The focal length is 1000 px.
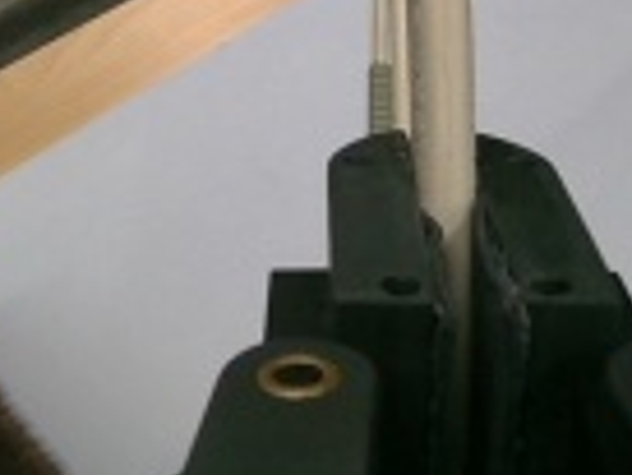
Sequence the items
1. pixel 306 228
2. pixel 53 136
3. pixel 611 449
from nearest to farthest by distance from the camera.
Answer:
pixel 611 449, pixel 306 228, pixel 53 136

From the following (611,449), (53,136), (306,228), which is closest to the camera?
(611,449)

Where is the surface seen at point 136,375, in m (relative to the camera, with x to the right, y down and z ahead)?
(-0.072, 0.055, 0.408)

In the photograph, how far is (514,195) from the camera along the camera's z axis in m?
0.095

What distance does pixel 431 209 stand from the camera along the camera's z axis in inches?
3.65

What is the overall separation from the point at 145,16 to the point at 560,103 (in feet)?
0.831

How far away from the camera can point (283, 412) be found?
0.229ft

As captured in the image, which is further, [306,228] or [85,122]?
[85,122]

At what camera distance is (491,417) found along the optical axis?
86mm

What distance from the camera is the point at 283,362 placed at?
7.5 cm

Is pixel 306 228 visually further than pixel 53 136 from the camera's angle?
No

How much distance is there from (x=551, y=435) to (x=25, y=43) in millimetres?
1538

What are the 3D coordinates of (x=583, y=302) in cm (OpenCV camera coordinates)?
(2.1, 0.5, 7.9)

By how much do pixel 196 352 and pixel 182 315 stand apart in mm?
21

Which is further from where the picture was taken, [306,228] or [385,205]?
[306,228]

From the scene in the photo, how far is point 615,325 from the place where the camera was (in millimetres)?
80

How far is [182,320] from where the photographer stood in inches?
16.74

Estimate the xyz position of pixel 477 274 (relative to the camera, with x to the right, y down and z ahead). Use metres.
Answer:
(0.014, 0.003, 0.090)

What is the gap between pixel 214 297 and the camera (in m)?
0.431

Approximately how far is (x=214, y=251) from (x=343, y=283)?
37.0cm

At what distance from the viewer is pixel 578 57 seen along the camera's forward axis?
526 millimetres

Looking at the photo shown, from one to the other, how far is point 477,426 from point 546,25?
490 mm

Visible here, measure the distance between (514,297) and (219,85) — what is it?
45.4 cm
